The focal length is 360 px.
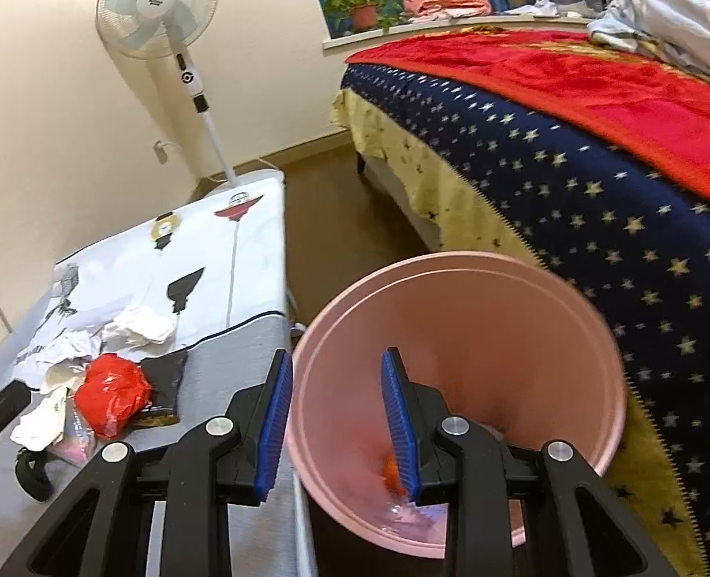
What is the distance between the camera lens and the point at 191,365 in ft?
0.93

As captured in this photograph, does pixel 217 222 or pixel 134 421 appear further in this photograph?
pixel 217 222

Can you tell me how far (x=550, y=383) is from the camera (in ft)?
0.94

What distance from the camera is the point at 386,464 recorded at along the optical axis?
14.80 inches

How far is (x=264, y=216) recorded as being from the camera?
0.45 meters

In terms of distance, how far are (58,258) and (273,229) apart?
0.51 meters

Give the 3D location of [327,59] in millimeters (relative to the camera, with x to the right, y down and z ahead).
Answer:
(-106, -985, 1297)

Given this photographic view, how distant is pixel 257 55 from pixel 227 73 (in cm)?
14.8

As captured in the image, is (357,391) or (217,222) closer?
(357,391)

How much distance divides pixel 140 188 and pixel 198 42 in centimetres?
70.5

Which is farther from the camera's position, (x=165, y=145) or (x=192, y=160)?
(x=192, y=160)

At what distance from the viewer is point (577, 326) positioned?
0.24 metres

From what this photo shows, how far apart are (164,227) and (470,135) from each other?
46.5 cm

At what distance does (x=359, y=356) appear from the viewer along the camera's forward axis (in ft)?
1.07

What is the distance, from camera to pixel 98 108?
74.2 cm

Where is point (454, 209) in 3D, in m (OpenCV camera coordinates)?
(0.119, -0.093, 0.405)

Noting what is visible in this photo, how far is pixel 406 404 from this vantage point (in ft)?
0.29

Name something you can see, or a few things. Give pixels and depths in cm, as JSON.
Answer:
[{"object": "potted plant", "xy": [362, 8], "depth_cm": 132.9}, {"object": "black flat packet", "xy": [164, 375], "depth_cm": 28.2}, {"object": "round pink plastic waste bin", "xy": [480, 300], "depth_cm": 32.3}, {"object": "tabletop", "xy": [219, 375], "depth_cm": 26.8}, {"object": "bed", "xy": [594, 196], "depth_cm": 19.0}, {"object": "white standing fan", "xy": [161, 16], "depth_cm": 77.8}]
